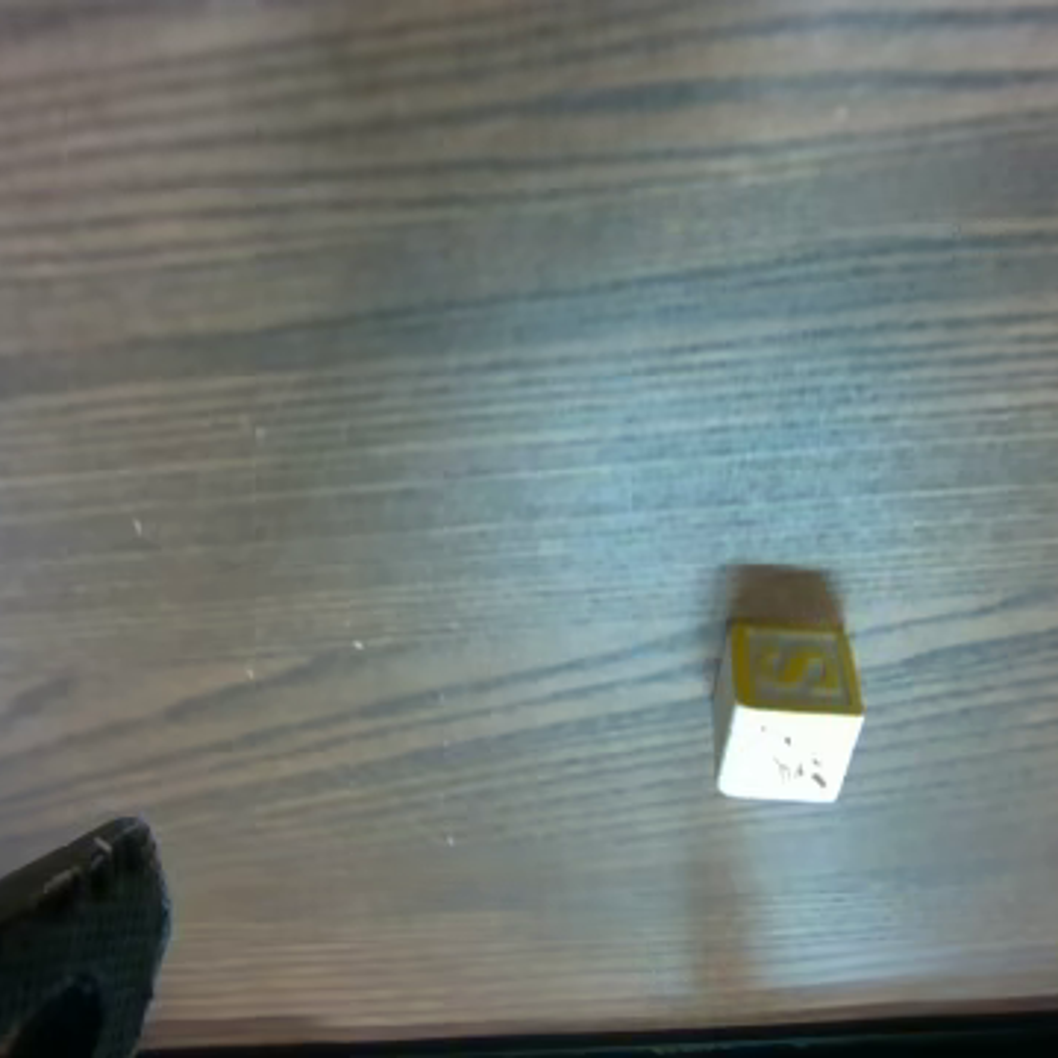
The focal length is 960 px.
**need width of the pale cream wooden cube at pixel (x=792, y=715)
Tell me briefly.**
The width across the pale cream wooden cube at pixel (x=792, y=715) works out to 3 cm.

